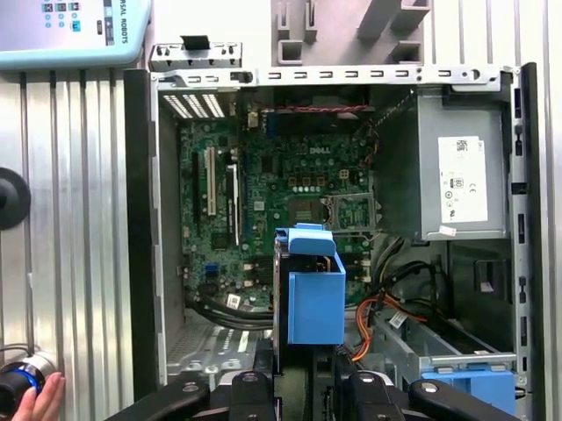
**Question:** Estimate the camera's range to the spot at pixel (199, 407). Round it.
**Answer:** 0.10 m

**Question:** distance from camera to the disk at (312, 294)? Round it.
**Answer:** 0.12 m

**Question:** How much distance separates the camera from the spot at pixel (560, 203)? Round it.
**Answer:** 0.47 m

**Question:** Measure the spot at pixel (270, 235) to the disk at (312, 294), straight line. Round it.
**Answer:** 0.33 m

